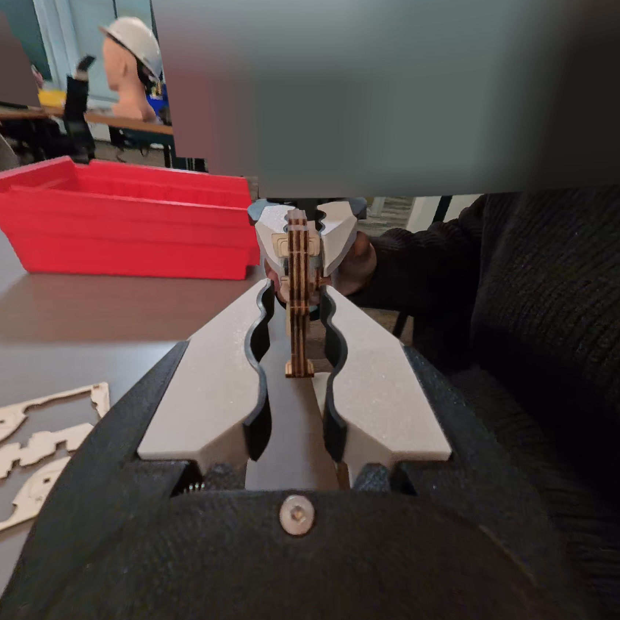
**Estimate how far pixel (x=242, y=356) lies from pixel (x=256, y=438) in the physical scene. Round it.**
1 in

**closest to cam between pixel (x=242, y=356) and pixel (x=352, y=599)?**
Pixel (x=352, y=599)

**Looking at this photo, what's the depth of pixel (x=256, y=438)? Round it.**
3 in

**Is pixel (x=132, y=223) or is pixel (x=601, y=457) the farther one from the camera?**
Pixel (x=132, y=223)

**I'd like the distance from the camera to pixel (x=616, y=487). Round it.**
5 in

